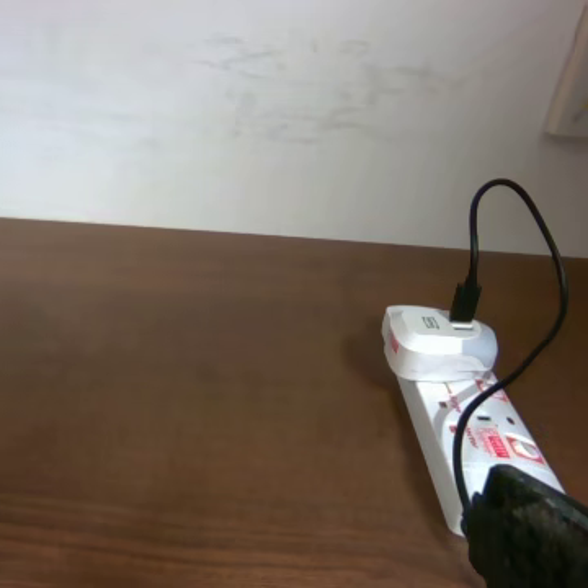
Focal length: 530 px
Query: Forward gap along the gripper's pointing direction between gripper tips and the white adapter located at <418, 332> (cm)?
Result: 24.0 centimeters
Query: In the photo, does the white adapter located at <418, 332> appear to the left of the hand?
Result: No
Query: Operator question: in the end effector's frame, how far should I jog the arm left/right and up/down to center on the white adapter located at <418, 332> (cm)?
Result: Right: 12.4 centimeters, down: 10.0 centimeters
